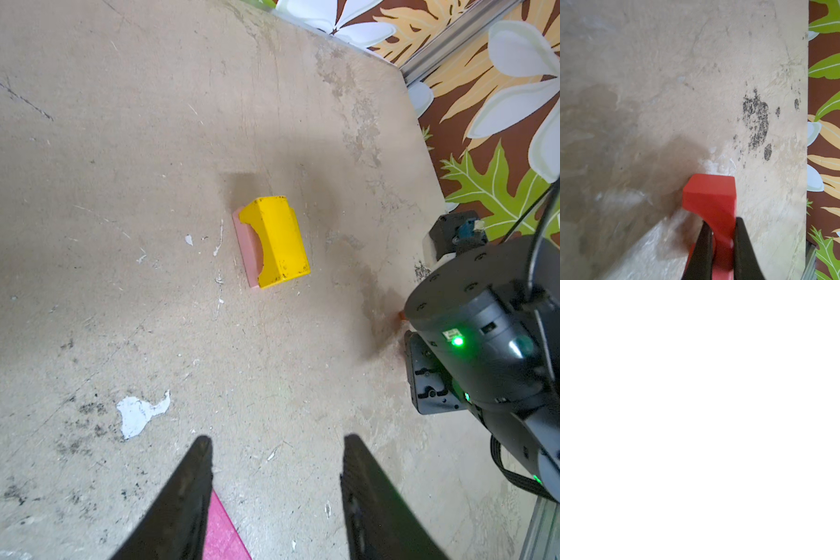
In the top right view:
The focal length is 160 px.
### Need the vertical delta between the gripper's pointing axis and the red block at (712,206) in gripper coordinates.
19 mm up relative to the gripper axis.

### Q: lateral offset of the red block at (712,206) from the end effector's fingertips.
Roughly 3 mm to the left.

